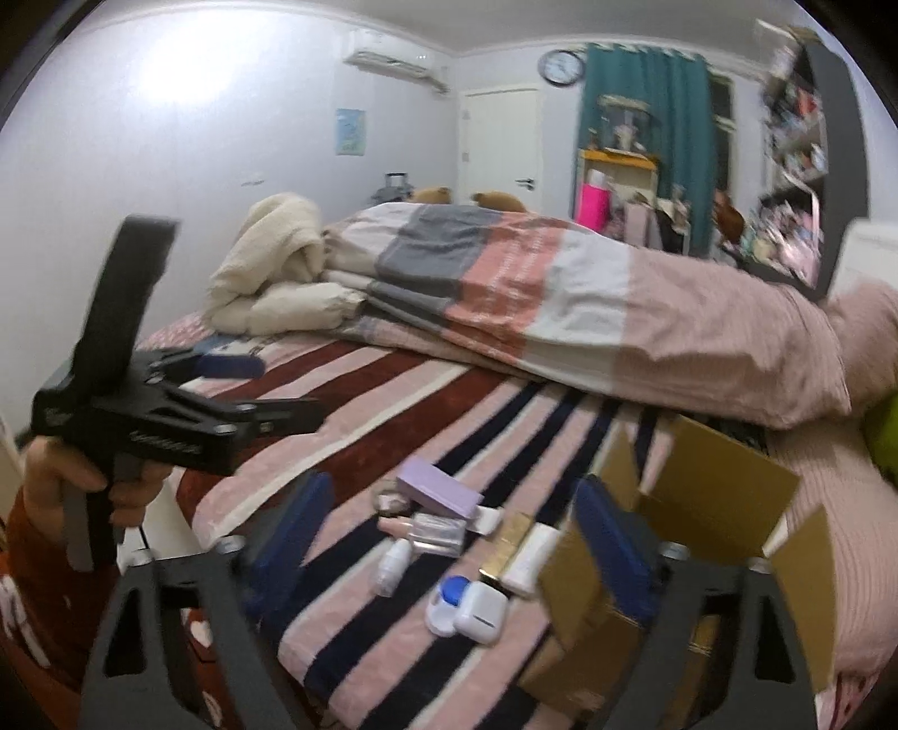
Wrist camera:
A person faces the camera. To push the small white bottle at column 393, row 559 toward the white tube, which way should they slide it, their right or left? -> left
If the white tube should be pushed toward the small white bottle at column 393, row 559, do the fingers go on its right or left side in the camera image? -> right
